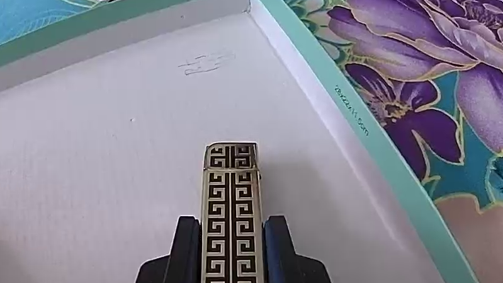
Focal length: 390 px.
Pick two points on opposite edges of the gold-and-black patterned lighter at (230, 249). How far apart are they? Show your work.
Physical size ≈ 1.8 cm
Opposite edges: (201, 249), (263, 249)
Size in pixels = 263 − 201 = 62 px
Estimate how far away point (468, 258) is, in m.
0.126
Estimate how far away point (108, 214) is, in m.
0.155
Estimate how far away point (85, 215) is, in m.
0.156
